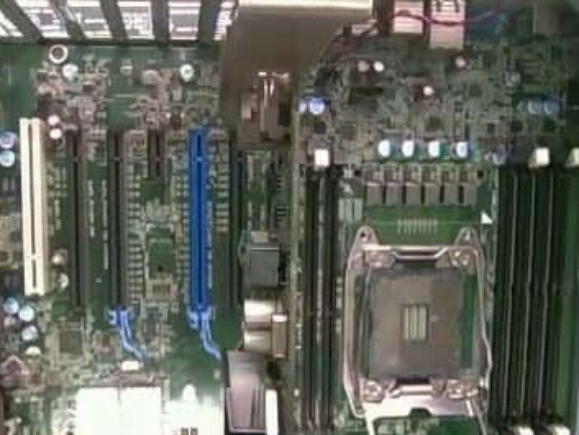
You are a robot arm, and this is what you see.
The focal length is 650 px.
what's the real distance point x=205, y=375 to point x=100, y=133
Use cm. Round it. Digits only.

14

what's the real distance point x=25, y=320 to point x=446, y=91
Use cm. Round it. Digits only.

25

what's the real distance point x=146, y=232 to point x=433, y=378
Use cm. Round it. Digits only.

17

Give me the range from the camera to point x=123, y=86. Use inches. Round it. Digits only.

13

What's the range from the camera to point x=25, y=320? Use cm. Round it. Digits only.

32

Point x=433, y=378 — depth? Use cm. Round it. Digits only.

35

